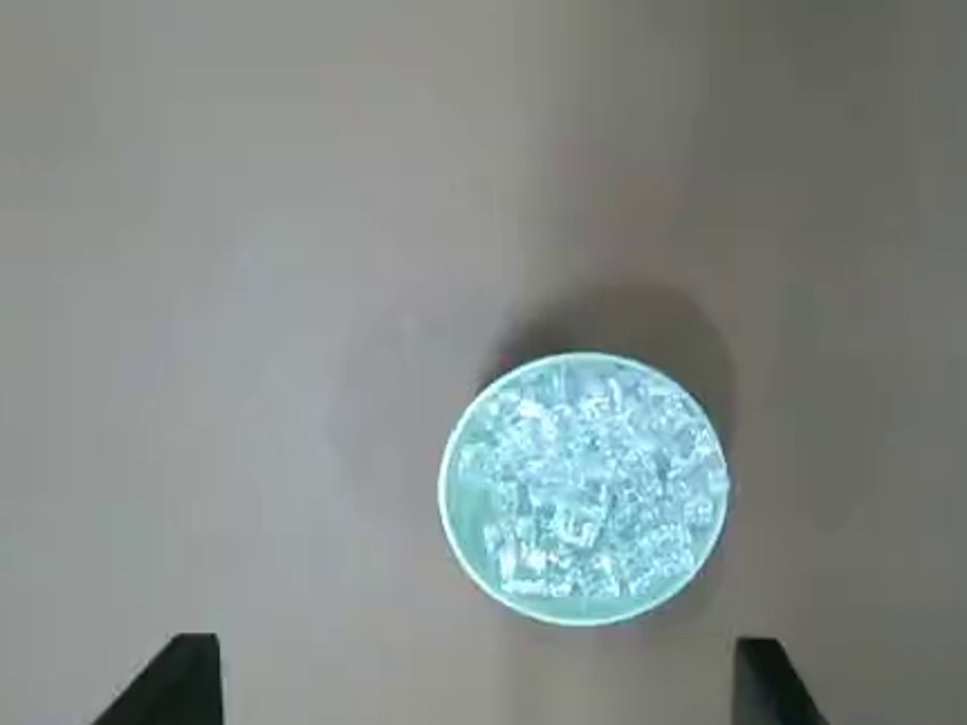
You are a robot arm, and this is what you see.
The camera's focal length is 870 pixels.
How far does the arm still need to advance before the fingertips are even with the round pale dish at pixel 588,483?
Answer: Approx. 10.3 inches
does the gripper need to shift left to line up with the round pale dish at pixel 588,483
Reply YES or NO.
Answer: NO
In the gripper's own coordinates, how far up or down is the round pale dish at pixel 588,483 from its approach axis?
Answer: 1.5 inches down
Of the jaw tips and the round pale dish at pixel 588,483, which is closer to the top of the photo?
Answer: The round pale dish at pixel 588,483
